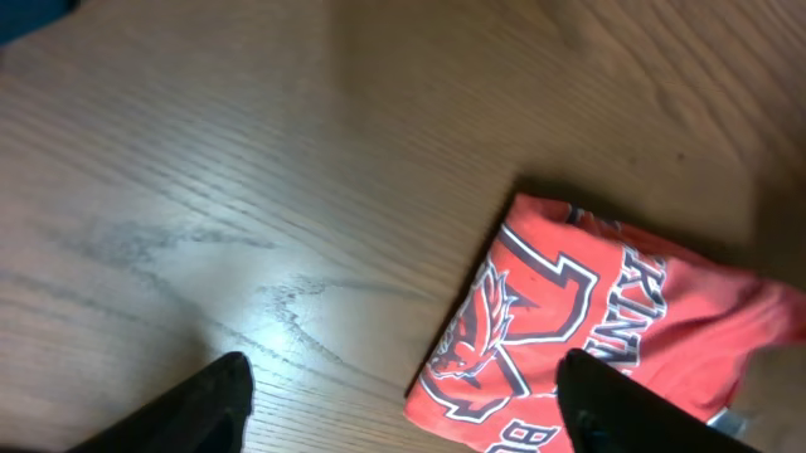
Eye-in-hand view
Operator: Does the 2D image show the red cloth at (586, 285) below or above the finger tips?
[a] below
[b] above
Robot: b
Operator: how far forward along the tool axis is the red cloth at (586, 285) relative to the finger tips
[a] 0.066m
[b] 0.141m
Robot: b
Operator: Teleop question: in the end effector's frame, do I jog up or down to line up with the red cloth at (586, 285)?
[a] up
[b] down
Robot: b
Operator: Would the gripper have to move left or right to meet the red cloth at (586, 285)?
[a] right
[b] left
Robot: a
